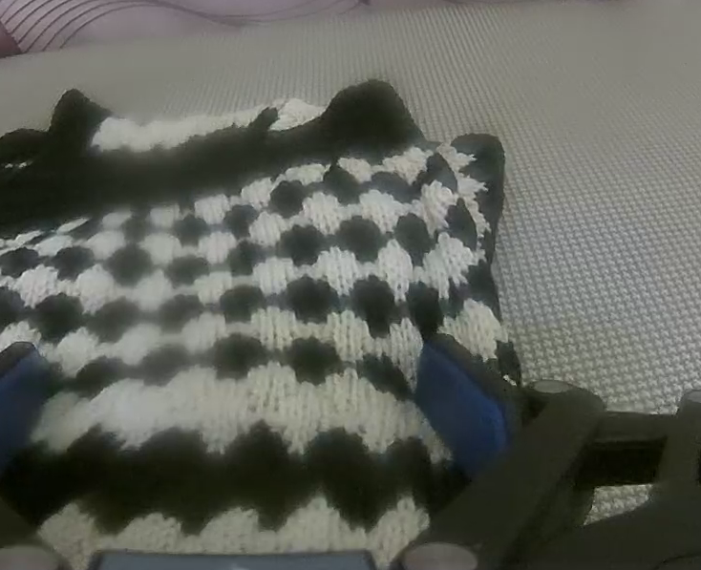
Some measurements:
Looking through the camera, point (509, 167) is about 27.1 cm away.
The camera depth at point (512, 244) is 23.1 cm.
Point (472, 95) lies at roughly 32.2 cm from the camera.
The distance from point (472, 95) to point (512, 244) is 11.7 cm.
The distance between the lens and point (612, 219) is 23.7 cm.
